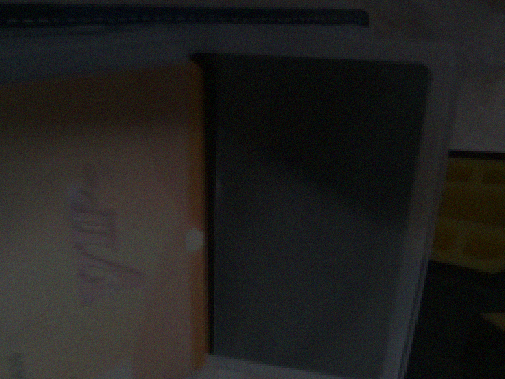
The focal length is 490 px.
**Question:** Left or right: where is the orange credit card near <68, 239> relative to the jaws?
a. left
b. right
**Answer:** a

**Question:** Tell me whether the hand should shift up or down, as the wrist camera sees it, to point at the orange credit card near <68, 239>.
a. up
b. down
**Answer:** a

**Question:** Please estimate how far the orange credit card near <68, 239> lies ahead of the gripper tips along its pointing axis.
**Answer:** 1.4 cm

